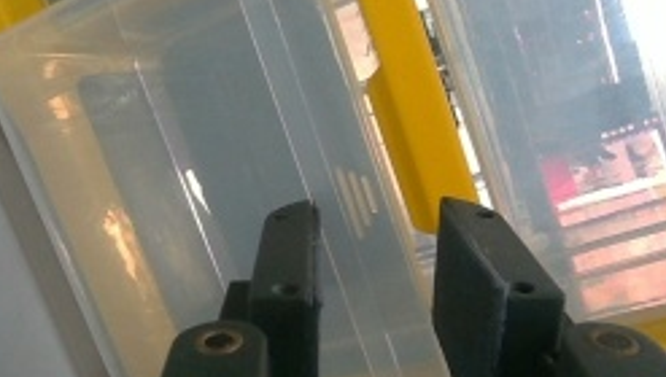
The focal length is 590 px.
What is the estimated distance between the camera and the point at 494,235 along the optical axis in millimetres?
92

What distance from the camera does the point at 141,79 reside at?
0.554 ft

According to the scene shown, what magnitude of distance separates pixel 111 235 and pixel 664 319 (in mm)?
146

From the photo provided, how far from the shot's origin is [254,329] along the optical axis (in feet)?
0.233

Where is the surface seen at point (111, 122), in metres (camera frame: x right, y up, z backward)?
(-0.063, 0.019, -0.166)

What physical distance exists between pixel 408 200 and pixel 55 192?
9.5cm

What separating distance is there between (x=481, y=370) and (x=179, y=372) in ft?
0.138

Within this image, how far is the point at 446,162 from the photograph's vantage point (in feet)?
0.451

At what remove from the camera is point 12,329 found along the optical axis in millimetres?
150

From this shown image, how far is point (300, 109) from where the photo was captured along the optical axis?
0.104m

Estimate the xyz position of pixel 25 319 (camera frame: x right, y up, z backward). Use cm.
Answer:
(-8.3, -3.5, -15.5)

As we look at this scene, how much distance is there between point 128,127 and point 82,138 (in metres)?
0.013

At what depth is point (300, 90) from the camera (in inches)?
4.09

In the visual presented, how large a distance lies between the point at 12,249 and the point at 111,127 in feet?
0.141

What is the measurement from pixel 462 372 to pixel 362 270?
0.029 m

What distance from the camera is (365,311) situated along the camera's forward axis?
114 mm

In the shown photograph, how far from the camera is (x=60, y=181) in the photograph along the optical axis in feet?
0.521

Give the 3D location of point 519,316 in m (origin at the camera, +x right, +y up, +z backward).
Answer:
(0.024, -0.017, -0.076)
